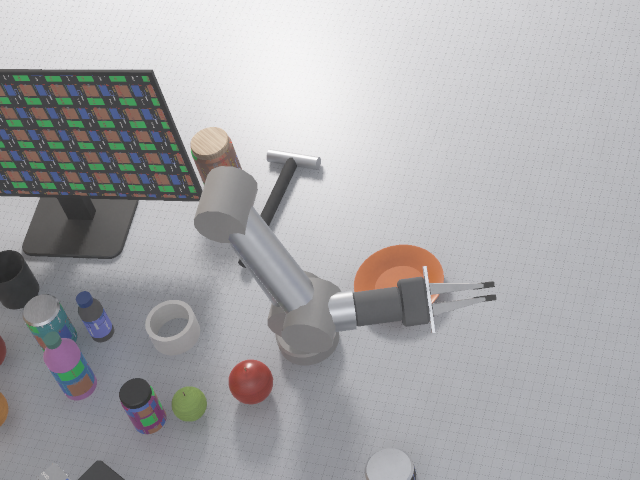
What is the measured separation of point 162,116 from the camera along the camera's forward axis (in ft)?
8.783

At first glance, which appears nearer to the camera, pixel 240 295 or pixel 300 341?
pixel 300 341

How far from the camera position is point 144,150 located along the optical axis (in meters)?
2.770

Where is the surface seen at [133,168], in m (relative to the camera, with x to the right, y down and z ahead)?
(-0.357, -0.137, 2.823)

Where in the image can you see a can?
[47,318]

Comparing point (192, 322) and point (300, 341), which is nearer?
point (300, 341)

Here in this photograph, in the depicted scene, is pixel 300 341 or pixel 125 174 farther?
pixel 125 174

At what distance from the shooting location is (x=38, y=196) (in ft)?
9.715

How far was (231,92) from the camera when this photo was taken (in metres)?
3.168

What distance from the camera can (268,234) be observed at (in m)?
2.428

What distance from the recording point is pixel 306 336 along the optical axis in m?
2.439

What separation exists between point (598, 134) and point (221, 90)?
2.686 ft

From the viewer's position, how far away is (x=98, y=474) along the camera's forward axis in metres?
2.638

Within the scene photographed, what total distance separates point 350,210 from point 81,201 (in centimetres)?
54.4

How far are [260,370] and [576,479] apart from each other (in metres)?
0.586

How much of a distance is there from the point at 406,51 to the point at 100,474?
1122 millimetres

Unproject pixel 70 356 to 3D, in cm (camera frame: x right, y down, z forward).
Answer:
(-45.2, 21.1, 266.9)

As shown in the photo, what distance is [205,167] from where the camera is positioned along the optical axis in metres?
2.915
